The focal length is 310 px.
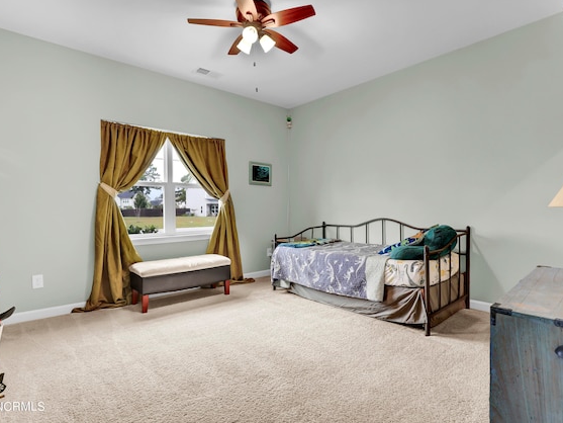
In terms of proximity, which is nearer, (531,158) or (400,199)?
(531,158)

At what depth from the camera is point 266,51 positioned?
2.61 meters

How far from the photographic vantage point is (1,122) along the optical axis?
2770mm

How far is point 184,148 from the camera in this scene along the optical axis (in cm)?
396

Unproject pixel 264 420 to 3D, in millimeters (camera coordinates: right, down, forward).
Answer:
(-85, 1025, 1532)

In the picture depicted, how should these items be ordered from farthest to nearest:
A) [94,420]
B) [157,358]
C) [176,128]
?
[176,128] > [157,358] > [94,420]

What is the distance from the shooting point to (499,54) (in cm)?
296

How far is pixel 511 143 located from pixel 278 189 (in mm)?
3020

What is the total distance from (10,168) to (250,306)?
8.57ft

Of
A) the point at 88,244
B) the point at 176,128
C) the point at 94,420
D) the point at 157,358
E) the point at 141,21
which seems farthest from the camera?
the point at 176,128

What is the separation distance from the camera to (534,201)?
2.77 metres

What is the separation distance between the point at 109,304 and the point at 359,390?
2.71 m

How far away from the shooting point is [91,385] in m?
1.84

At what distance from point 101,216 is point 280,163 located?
8.83 feet

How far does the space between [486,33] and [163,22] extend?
9.72ft

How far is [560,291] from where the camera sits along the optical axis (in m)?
1.22

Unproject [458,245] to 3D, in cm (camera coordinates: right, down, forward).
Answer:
(182, 35, 324)

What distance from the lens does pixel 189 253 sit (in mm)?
4023

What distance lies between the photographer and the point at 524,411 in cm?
94

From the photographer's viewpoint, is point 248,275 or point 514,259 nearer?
point 514,259

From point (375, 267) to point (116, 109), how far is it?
3199mm

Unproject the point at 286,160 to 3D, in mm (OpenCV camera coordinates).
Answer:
(80, -836, 5096)
